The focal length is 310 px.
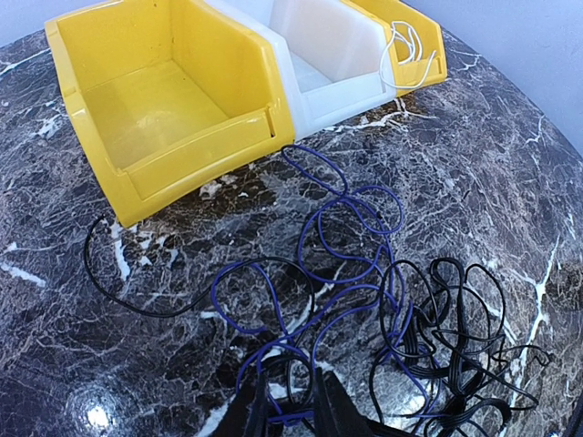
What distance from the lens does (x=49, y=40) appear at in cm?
14.5

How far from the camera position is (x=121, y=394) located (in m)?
0.128

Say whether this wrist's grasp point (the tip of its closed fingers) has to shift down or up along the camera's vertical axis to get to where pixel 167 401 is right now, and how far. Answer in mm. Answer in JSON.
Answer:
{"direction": "down", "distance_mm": 38}

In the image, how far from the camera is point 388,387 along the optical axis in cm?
15.4

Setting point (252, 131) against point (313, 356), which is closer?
point (313, 356)

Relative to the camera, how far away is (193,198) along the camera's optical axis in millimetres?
195

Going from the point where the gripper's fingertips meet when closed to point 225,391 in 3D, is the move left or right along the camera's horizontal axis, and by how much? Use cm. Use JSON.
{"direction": "left", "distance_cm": 3.2}

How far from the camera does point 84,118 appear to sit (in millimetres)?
121

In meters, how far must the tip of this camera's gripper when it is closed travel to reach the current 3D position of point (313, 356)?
0.068

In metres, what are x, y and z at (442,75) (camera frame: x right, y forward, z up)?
(0.178, 0.295, 0.163)

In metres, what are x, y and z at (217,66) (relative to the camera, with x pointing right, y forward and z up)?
(-0.049, 0.210, 0.113)

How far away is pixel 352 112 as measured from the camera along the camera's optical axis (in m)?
0.225

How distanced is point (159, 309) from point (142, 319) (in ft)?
0.036

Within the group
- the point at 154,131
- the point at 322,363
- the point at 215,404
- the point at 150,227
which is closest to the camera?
the point at 215,404

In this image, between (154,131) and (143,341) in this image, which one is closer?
(143,341)

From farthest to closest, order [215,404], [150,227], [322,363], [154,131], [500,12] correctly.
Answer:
[500,12] → [154,131] → [150,227] → [322,363] → [215,404]

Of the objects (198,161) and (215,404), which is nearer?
(215,404)

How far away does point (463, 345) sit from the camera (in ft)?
0.487

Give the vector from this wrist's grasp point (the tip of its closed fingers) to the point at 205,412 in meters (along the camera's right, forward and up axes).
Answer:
(-0.042, 0.041, -0.043)

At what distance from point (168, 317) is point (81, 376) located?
61mm

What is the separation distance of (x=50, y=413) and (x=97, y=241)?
0.349ft

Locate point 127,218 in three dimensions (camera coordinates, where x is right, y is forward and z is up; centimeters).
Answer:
(-8.0, 14.8, 0.0)

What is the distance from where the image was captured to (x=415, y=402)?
15.1 cm

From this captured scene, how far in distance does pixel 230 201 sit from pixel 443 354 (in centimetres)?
17.0

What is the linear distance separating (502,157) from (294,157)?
0.256 metres

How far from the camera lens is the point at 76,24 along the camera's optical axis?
0.563 feet

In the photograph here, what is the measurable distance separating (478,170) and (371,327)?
0.681ft
